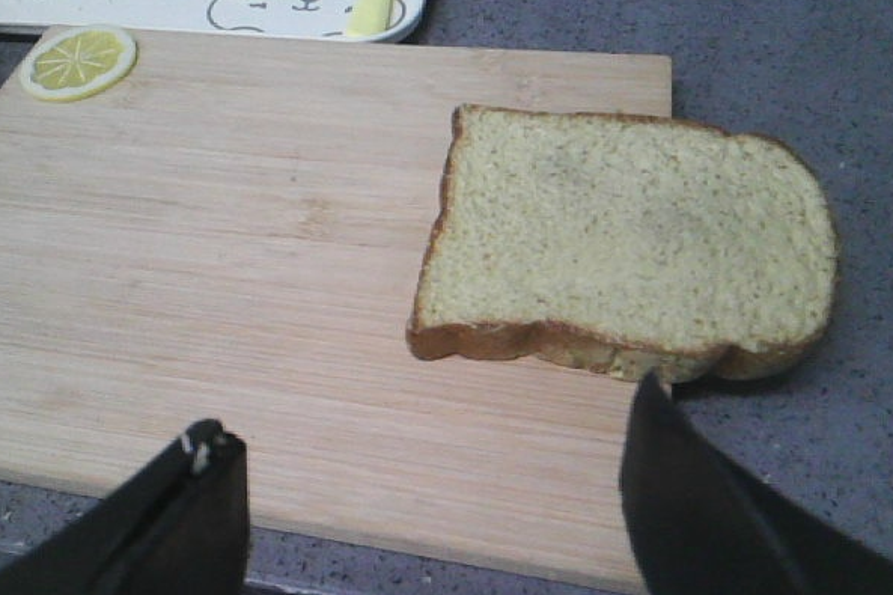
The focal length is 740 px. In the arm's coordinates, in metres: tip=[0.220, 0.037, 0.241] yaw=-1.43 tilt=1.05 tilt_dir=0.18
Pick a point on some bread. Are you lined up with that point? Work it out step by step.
Bread: at (628, 243)
Where the gripper would land if it went straight down: below the image
Error right in the image ≈ 0.064 m
Error up in the image ≈ 0.123 m
Image right, in the arm's axes = (cos(yaw), sin(yaw)) = (cos(-1.43), sin(-1.43)) = (0.140, -0.990)
Image up, in the arm's axes = (-sin(yaw), cos(yaw)) = (0.990, 0.140)
Move = error right × image right + error up × image up = 0.064 × (0.140, -0.990) + 0.123 × (0.990, 0.140) = (0.131, -0.046) m
Target = tip + move = (0.220, 0.037) + (0.131, -0.046) = (0.351, -0.009) m
Distance to move = √(0.131² + (-0.046)²) = 0.139 m
Lined up (within 0.02 m)? 0.139 ≥ 0.02, so no
